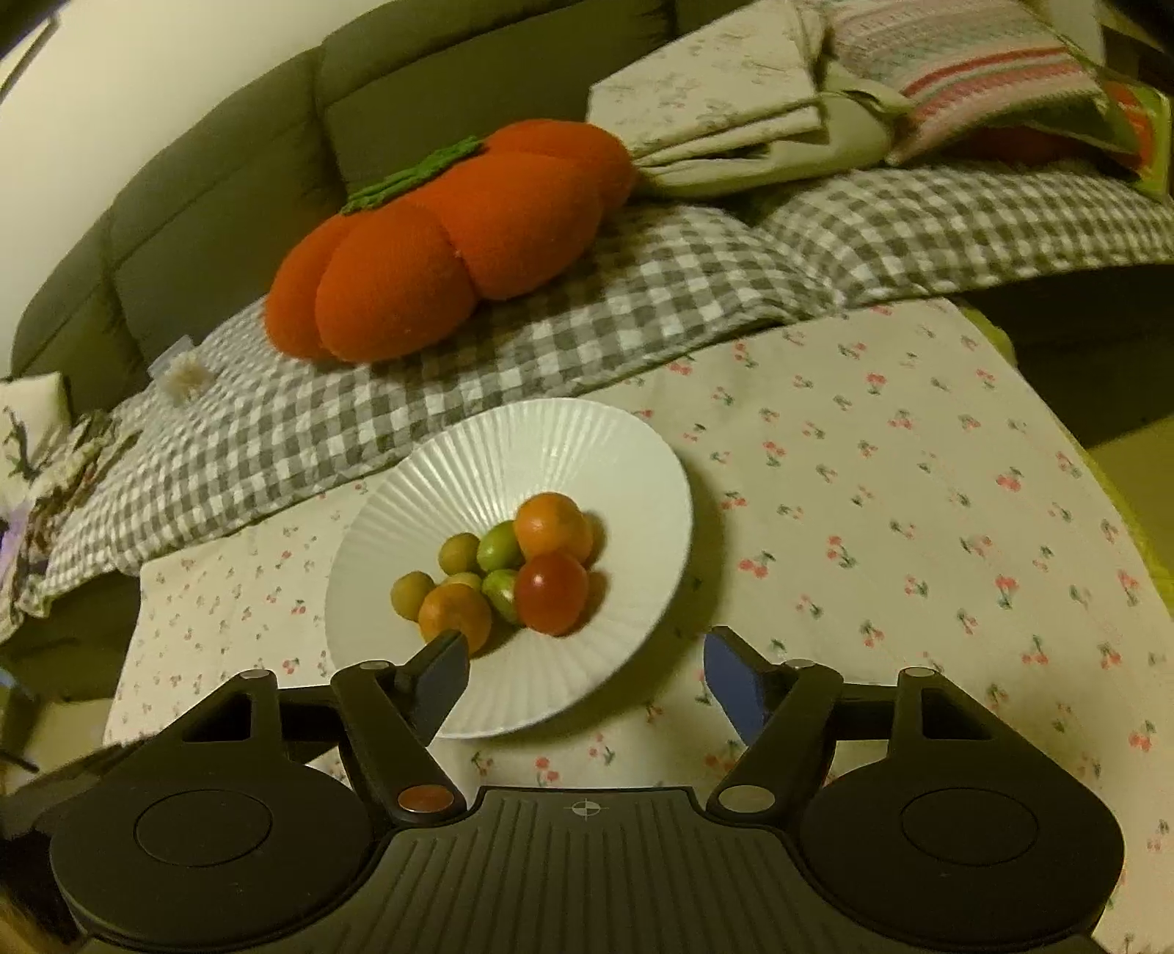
<question>Identify the smaller object in real life: the orange plush cushion located at (393, 293) or the red tomato located at (552, 581).
[1] the red tomato
[2] the orange plush cushion</question>
<answer>[1] the red tomato</answer>
<question>what move in the camera's directions, left/right, up/down and forward/back, gets the white ribbed plate located at (588, 452) to where the orange plush cushion located at (393, 293) is?
[1] left: 14.0 centimeters, up: 12.1 centimeters, forward: 3.1 centimeters
[2] right: 14.0 centimeters, up: 12.1 centimeters, forward: 3.1 centimeters
[3] right: 14.0 centimeters, down: 12.1 centimeters, forward: 3.1 centimeters
[4] left: 14.0 centimeters, down: 12.1 centimeters, forward: 3.1 centimeters</question>
<answer>[1] left: 14.0 centimeters, up: 12.1 centimeters, forward: 3.1 centimeters</answer>
<question>If someone slid the orange plush cushion located at (393, 293) over to the red tomato located at (552, 581), would it travel up or down in the frame?
[1] up
[2] down</question>
<answer>[2] down</answer>
<question>What should the robot do to move the white ribbed plate located at (588, 452) to where the orange fruit located at (548, 525) is? Give the distances along the camera's left/right, up/down and forward/back.
[1] right: 2.0 centimeters, down: 4.1 centimeters, back: 4.9 centimeters
[2] left: 2.0 centimeters, down: 4.1 centimeters, back: 4.9 centimeters
[3] right: 2.0 centimeters, up: 4.1 centimeters, back: 4.9 centimeters
[4] left: 2.0 centimeters, up: 4.1 centimeters, back: 4.9 centimeters</question>
<answer>[2] left: 2.0 centimeters, down: 4.1 centimeters, back: 4.9 centimeters</answer>
